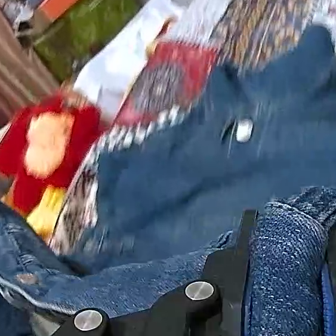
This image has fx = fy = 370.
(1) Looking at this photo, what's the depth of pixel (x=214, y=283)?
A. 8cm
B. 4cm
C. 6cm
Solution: A. 8cm
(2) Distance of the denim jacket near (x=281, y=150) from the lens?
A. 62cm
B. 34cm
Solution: B. 34cm
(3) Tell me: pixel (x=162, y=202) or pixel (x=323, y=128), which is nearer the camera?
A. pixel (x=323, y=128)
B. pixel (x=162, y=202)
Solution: A. pixel (x=323, y=128)
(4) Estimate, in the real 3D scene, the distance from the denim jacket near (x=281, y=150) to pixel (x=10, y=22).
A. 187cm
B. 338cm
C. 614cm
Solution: A. 187cm
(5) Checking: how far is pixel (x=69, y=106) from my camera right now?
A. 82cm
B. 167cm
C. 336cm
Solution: A. 82cm
